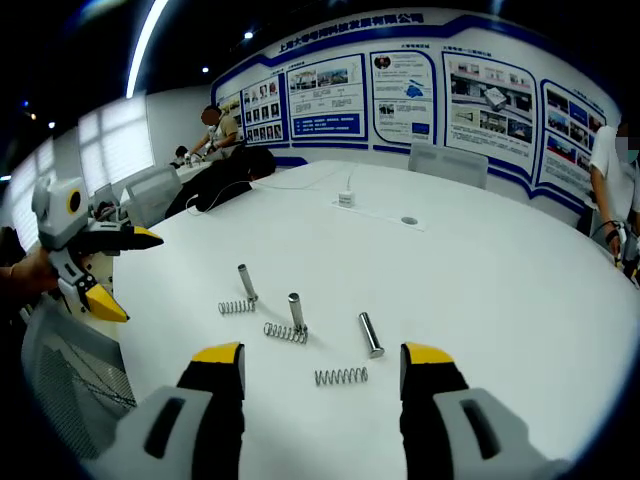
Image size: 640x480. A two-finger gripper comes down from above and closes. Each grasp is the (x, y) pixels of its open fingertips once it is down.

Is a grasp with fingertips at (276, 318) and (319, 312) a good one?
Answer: Yes

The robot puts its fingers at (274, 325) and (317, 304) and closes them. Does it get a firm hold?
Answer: Yes

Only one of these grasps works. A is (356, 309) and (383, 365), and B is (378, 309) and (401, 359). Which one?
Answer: A

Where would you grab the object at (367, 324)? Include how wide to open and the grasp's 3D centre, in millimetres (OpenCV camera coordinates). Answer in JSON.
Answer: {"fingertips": [[355, 338], [382, 332]], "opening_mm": 32, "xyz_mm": [52, 101, 222]}

